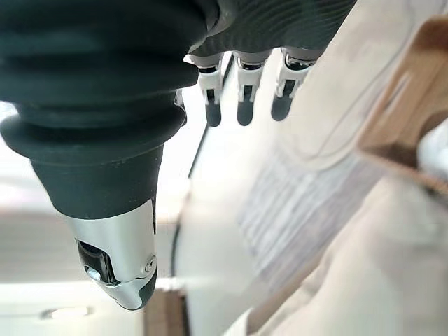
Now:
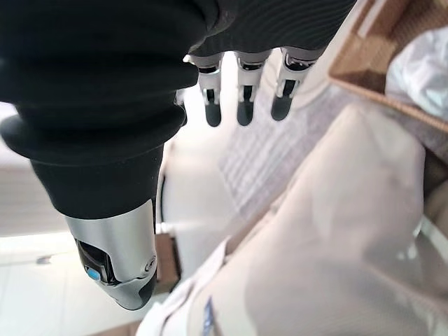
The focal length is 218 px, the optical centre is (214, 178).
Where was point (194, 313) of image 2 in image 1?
out of view
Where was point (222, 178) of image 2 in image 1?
[241, 233]
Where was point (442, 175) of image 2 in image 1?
out of view
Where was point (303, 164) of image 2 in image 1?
[337, 237]
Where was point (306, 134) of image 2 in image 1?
[332, 196]
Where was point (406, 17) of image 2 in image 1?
[432, 95]
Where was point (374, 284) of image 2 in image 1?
out of view
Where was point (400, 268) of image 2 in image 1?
out of view
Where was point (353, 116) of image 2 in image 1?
[391, 195]
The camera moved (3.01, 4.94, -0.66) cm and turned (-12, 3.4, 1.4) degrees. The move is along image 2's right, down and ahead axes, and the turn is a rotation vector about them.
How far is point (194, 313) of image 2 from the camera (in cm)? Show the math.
Match in image 1: out of view, so can't triangulate
Depth by eye ≈ 60.8 cm
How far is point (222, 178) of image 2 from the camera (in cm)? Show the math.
Match in image 1: (241, 233)
Lens distortion: small
Without the rotation = (241, 233) rotated by (12, -3.4, -1.4) degrees = (228, 186)
Parallax in y = 186 - 178 = 8 px, too small to triangulate
Depth by eye ≈ 131.0 cm
